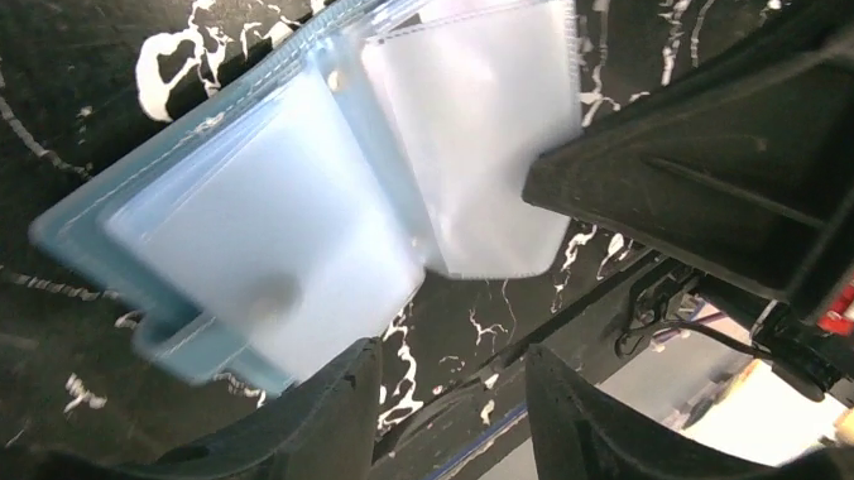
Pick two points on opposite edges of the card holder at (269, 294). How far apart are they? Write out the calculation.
Physical size ≈ 15.2 cm
Edges: (141, 353), (574, 37)
Size in pixels = sqrt((574 - 141)^2 + (353 - 37)^2) = 536 px
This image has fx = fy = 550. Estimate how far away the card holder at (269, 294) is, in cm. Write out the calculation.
Depth = focal length * physical size / size in pixels = 550 * 15.2 / 536 = 15.6 cm
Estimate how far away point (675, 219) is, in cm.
15.7
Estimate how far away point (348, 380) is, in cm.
11.0
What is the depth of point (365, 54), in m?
0.14
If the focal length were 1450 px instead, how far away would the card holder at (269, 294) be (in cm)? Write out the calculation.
Depth = focal length * physical size / size in pixels = 1450 * 15.2 / 536 = 41.1 cm
